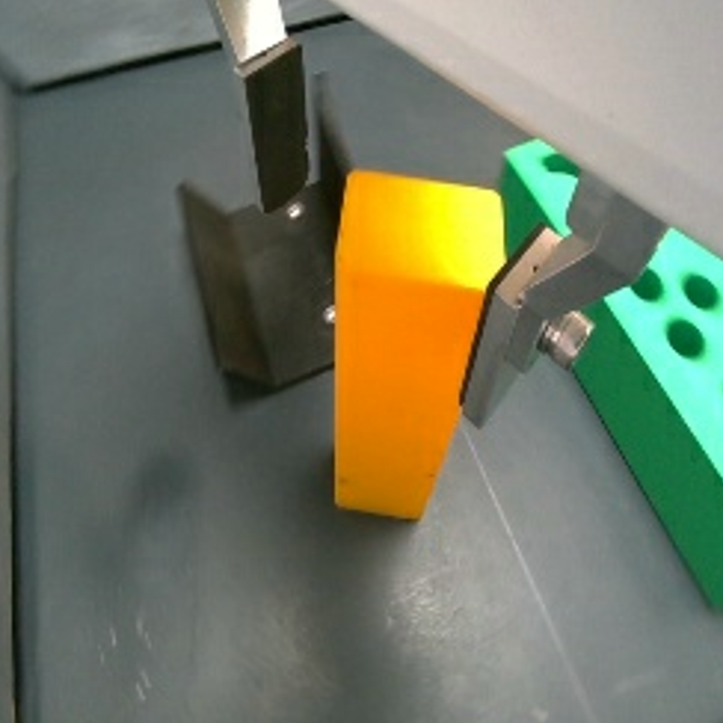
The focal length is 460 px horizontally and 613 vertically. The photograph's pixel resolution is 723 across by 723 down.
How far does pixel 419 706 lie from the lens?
21.9cm

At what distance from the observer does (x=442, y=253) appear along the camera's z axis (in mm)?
137

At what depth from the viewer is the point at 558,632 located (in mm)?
236

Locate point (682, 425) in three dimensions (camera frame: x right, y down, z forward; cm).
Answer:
(16.2, 2.4, 23.5)

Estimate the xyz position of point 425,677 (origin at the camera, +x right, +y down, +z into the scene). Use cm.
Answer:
(3.1, 11.6, 22.5)

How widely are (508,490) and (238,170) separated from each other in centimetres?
26.9

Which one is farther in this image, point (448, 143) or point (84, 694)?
point (448, 143)

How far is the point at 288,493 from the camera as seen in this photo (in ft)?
0.853

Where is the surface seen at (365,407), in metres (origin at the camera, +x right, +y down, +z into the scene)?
(0.002, 0.014, 0.183)

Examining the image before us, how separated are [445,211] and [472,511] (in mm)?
157

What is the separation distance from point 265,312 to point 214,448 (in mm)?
75

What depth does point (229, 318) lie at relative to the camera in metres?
0.275

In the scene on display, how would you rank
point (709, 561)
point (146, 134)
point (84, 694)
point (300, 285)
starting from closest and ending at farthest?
point (84, 694), point (709, 561), point (300, 285), point (146, 134)

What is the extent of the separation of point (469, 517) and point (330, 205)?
188 mm

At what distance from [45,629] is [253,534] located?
107mm

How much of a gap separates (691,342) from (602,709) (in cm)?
15.8

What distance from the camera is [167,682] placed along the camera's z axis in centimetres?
21.8

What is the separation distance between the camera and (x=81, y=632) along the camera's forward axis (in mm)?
225

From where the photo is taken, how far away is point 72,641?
0.223 meters

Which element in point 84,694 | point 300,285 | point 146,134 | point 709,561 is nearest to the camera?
point 84,694

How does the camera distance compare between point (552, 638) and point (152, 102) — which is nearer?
point (552, 638)

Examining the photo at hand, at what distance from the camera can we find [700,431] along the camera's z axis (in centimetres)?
23.1

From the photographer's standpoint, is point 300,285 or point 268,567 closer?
point 268,567
